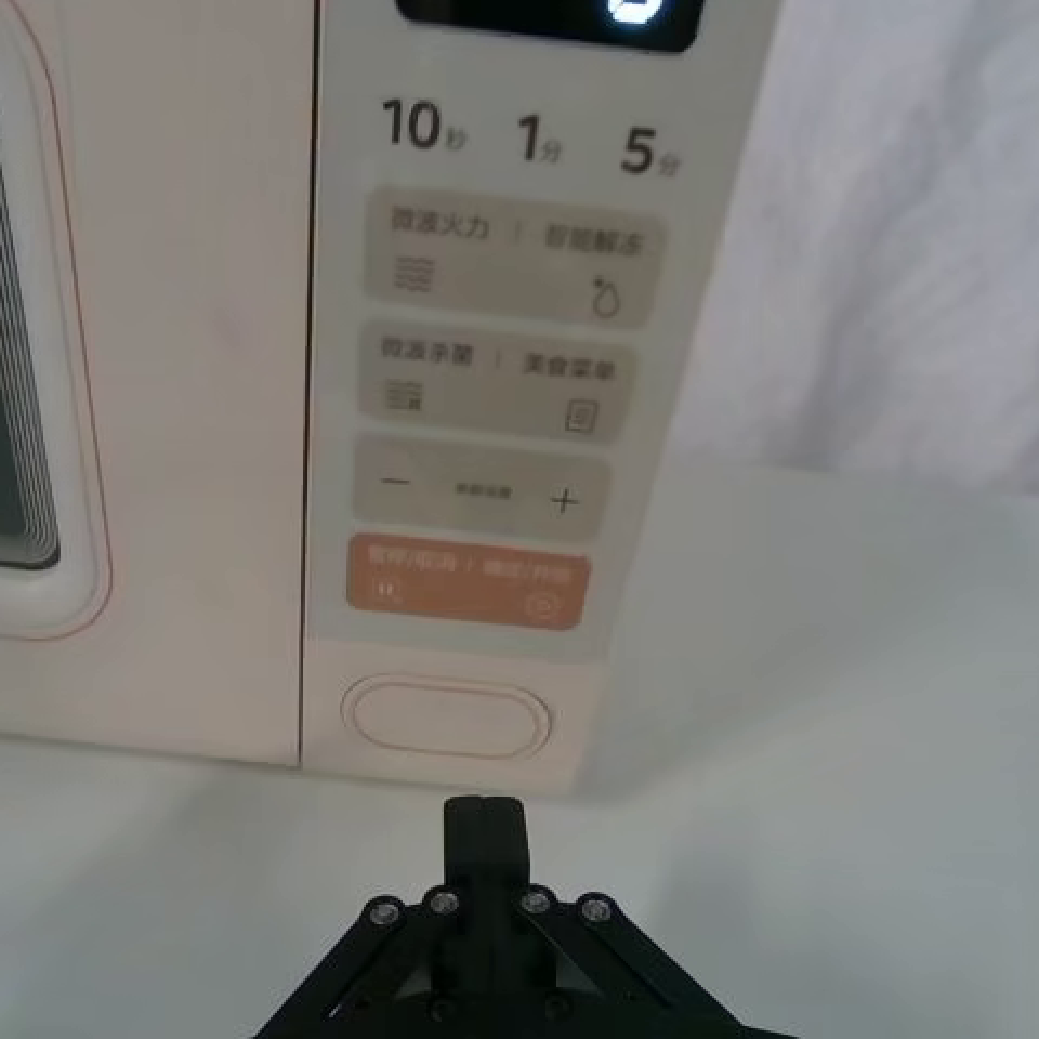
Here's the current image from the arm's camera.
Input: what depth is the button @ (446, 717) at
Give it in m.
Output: It's 0.231 m away.
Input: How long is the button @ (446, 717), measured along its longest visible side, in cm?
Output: 5.6 cm, roughly.
